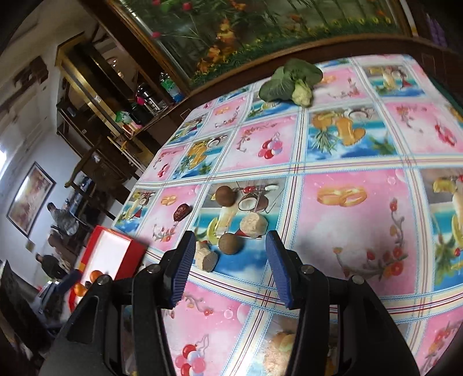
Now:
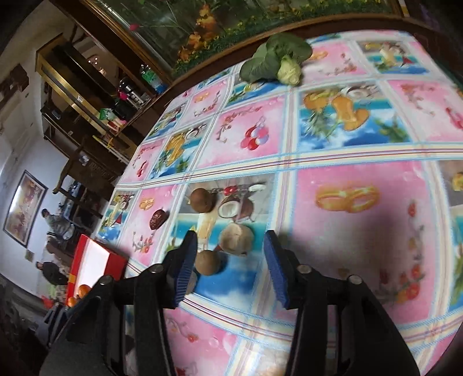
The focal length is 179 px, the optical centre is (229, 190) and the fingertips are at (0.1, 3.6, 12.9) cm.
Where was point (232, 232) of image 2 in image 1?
[250, 220]
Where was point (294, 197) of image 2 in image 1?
[300, 195]
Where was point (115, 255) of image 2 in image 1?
[135, 243]
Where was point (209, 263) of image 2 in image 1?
[230, 244]
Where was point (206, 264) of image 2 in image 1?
[227, 245]
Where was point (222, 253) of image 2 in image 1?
[240, 237]
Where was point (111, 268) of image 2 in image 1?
[130, 255]
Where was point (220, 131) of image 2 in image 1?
[240, 142]
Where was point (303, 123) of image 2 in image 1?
[310, 139]
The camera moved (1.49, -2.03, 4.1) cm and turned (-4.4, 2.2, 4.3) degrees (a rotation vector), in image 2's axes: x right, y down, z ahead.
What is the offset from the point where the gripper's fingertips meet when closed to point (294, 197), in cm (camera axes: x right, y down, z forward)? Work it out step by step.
Match in image 1: (300, 195)
Lens distortion: small
Corrected for the turn = (300, 195) rotated by (4.4, -2.2, -4.3) degrees = (292, 176)
Shift in y = 176 − 197 = -21 px
Pixels from centre = 176 − 190 = -14 px
Depth = (focal length × move down − pixels from centre × move ahead) ÷ shift = (179 × (-2.03) − (-14) × 4.1) ÷ (-21) = (-363.37 − (-57.4)) ÷ (-21) = -305.97 ÷ (-21) = 14.6 cm
Right of the camera ≈ 5.5 cm
Down from the camera ≈ 0.6 cm
From the fingertips = (right, down, depth) − fingertips = (5.5, 0.6, 14.6) − (0.1, 3.6, 12.9) = (5.4, -3.0, 1.7) cm
Between the fingers? no
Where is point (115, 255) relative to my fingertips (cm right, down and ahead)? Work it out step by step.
Match in image 1: (135, 243)
Lens distortion: too large to triangulate
Depth by eye ≈ 21.4 cm
Right of the camera ≈ -17.1 cm
Down from the camera ≈ 9.7 cm
From the fingertips = (right, down, depth) − fingertips = (-17.1, 9.7, 21.4) − (0.1, 3.6, 12.9) = (-17.2, 6.1, 8.5) cm
Between the fingers? no
